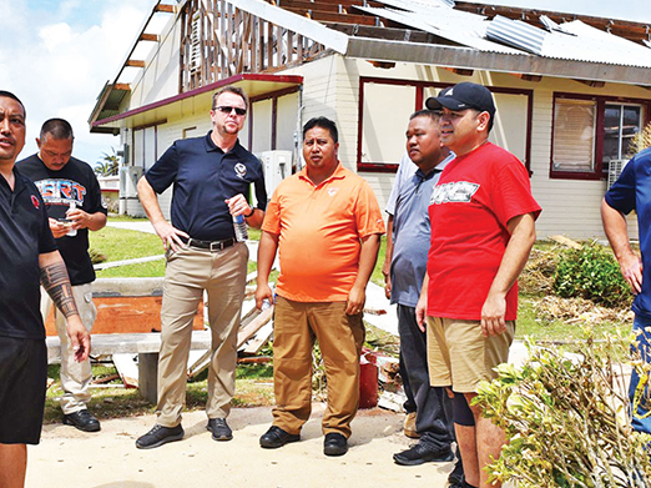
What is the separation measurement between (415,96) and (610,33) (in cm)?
511

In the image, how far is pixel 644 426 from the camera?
308 centimetres

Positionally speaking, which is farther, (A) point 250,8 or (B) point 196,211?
(A) point 250,8

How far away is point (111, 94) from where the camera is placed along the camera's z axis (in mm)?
22829

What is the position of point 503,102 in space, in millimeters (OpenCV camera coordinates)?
(2879, -2287, 13309)

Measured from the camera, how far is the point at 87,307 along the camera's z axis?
5374mm

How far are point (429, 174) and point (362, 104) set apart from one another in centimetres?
788

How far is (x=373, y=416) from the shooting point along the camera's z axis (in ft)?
18.3

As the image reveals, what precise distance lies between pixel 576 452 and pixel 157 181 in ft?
10.5

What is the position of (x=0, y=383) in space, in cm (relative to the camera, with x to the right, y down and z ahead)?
(-115, 50, 307)

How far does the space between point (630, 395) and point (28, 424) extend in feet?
7.16

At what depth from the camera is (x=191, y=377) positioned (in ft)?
20.7

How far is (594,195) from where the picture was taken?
13.8 m

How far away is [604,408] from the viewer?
2586 millimetres

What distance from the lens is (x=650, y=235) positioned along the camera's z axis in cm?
348

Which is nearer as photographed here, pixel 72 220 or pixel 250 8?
pixel 72 220

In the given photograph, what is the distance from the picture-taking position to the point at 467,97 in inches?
139

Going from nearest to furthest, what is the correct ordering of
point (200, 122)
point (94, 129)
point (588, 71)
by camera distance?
point (588, 71) → point (200, 122) → point (94, 129)

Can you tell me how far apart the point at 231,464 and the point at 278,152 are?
26.8ft

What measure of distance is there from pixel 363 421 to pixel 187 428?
1.12 meters

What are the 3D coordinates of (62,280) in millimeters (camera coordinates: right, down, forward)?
(-1063, 147, 3484)

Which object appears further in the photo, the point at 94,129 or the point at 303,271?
the point at 94,129

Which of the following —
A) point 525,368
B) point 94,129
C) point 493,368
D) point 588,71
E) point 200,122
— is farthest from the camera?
point 94,129
